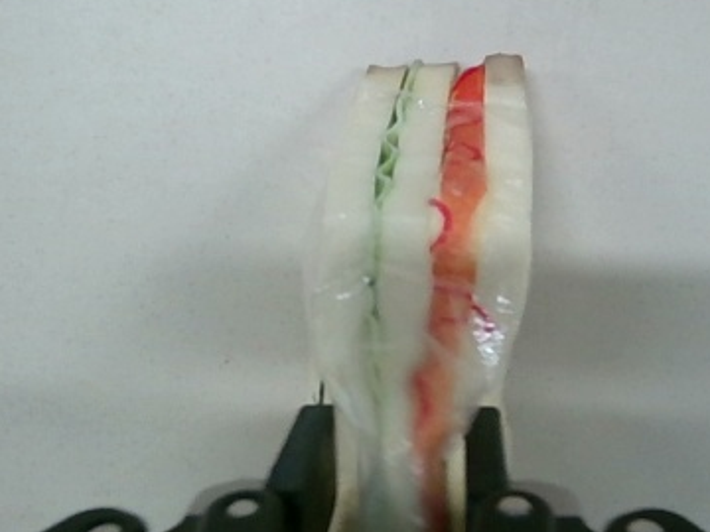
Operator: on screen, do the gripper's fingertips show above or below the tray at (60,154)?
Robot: Below.
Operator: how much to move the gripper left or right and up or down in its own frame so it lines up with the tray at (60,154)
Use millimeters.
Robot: 101mm to the left, then 56mm up.
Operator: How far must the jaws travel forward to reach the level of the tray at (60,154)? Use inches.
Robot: 2.5in.
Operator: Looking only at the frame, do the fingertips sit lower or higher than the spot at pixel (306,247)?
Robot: Lower.
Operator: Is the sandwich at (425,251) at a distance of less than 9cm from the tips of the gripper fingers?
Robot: Yes.
